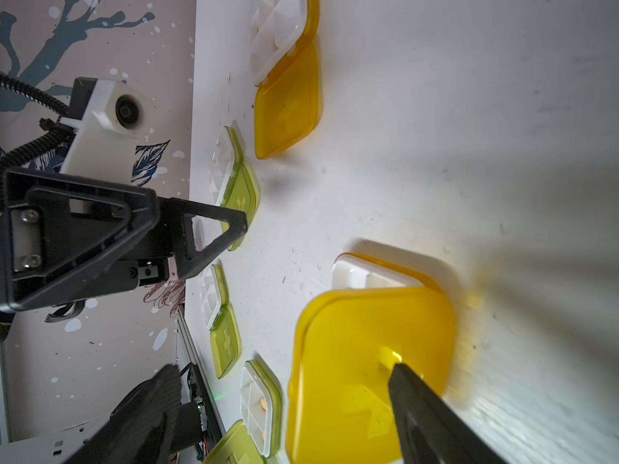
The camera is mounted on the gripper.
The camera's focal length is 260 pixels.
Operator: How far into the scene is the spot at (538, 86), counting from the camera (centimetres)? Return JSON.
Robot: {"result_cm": 10}
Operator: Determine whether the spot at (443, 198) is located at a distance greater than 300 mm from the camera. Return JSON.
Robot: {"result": false}
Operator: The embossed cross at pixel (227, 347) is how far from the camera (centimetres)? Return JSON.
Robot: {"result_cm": 38}
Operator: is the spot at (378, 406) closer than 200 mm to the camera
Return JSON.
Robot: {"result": true}
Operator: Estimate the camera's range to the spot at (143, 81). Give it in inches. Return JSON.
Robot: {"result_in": 21}
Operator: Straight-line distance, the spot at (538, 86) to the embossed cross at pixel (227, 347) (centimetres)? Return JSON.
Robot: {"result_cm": 40}
